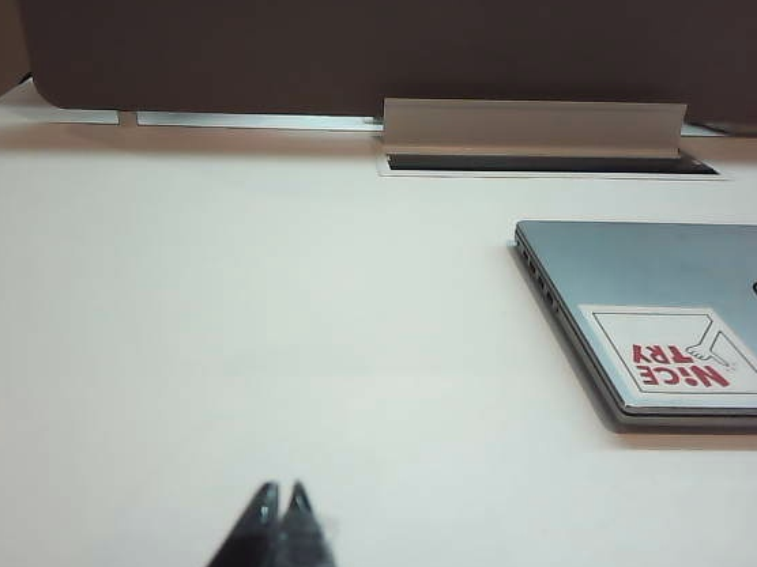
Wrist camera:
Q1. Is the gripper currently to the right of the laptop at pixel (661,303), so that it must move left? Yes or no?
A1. no

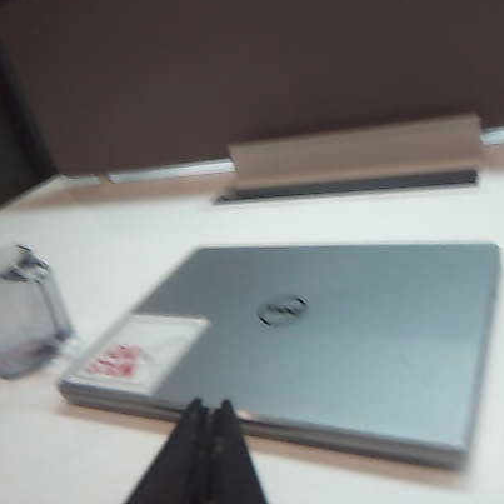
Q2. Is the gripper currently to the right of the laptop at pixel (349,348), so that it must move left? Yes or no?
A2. no

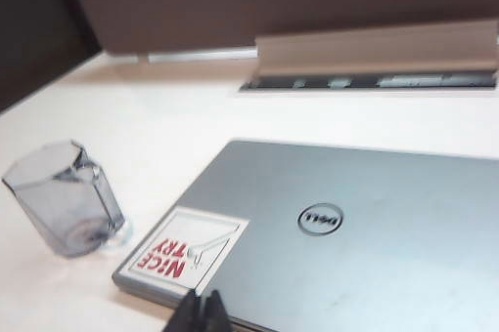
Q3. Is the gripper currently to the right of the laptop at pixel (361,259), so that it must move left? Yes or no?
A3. no

